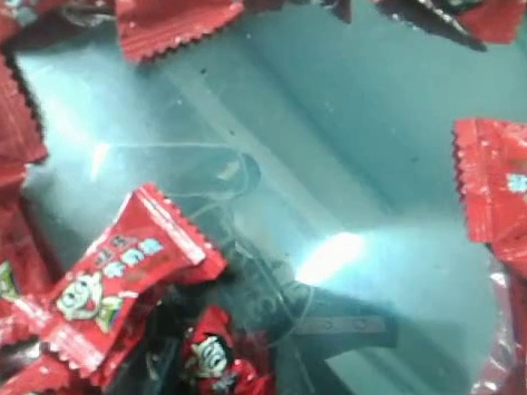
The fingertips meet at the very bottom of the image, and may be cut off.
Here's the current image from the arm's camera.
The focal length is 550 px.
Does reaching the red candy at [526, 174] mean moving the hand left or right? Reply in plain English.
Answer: Relative to the gripper, the red candy at [526, 174] is on the right.
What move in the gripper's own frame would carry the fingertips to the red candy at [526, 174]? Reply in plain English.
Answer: The TCP reaches the red candy at [526, 174] after a tool-frame translation of 6.6 cm right, 4.0 cm up and 1.8 cm forward.
